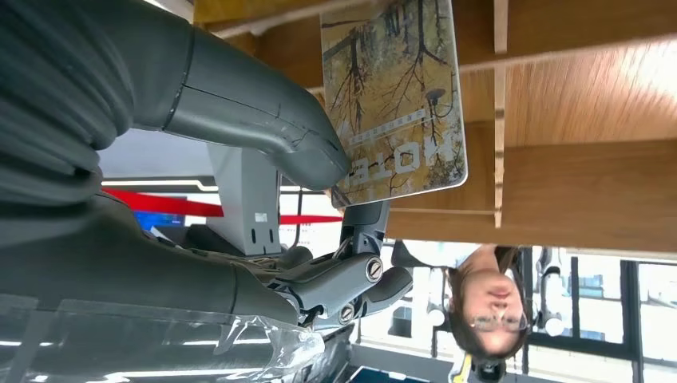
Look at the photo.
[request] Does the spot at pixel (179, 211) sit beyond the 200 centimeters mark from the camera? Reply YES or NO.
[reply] NO
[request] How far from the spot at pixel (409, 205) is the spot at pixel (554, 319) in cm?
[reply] The straight-line distance between the spot at pixel (554, 319) and the spot at pixel (409, 205) is 190.9 centimeters.
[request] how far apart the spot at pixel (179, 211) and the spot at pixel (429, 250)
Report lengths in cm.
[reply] The distance from the spot at pixel (179, 211) to the spot at pixel (429, 250) is 76.9 centimeters.
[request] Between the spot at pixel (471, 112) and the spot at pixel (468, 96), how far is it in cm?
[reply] As the crow flies, the spot at pixel (468, 96) to the spot at pixel (471, 112) is 1.5 centimeters.
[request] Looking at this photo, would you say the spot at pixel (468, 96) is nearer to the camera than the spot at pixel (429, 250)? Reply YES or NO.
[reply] YES
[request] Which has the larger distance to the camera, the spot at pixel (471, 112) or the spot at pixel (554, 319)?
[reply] When the spot at pixel (471, 112) and the spot at pixel (554, 319) are compared by camera distance, the farther is the spot at pixel (554, 319).
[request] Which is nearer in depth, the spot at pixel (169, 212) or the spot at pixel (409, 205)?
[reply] Out of the spot at pixel (169, 212) and the spot at pixel (409, 205), closest to the camera is the spot at pixel (409, 205).
